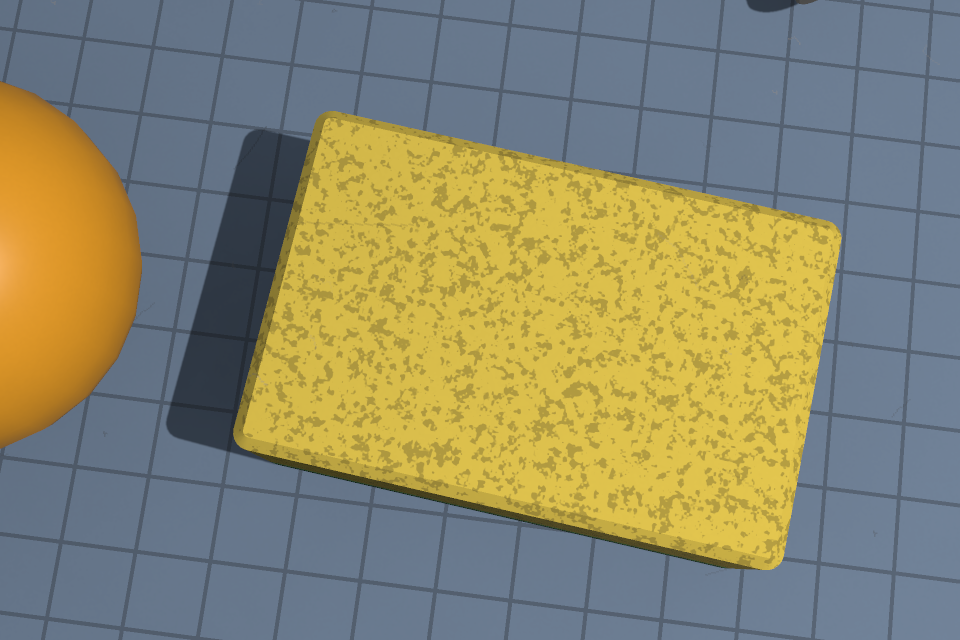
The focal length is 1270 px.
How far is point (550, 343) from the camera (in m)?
0.217
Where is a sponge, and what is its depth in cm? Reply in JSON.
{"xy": [542, 342], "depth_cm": 21.7}
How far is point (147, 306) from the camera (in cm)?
25.6
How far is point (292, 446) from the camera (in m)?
0.214
